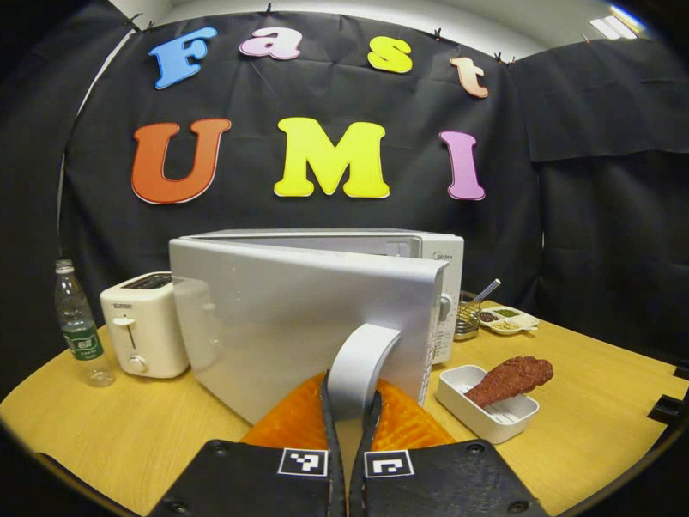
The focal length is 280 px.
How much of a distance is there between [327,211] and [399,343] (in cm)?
68.4

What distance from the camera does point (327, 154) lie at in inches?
29.89

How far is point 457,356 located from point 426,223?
51.7cm

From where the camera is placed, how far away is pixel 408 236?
37.3 cm

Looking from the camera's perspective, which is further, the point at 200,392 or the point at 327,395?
the point at 200,392

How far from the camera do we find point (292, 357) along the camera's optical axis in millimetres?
170

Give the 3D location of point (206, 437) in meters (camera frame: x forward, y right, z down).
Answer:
(0.219, -0.161, 0.230)

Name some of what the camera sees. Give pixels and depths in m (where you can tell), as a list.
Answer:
- white microwave oven (410, 244): 0.371 m
- white tray (489, 423): 0.211 m
- tabletop (135, 437)

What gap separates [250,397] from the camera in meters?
0.216

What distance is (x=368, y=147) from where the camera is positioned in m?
0.787

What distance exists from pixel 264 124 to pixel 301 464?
2.802 ft

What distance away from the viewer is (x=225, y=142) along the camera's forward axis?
0.672m

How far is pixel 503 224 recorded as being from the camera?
91.1 cm

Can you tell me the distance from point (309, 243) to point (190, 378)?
0.306 m

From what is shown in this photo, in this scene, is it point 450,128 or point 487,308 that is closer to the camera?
point 487,308

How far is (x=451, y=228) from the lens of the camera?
0.862 meters

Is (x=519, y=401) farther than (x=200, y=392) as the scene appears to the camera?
No

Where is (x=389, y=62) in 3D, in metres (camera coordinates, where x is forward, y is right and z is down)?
(0.773, 0.162, -0.843)
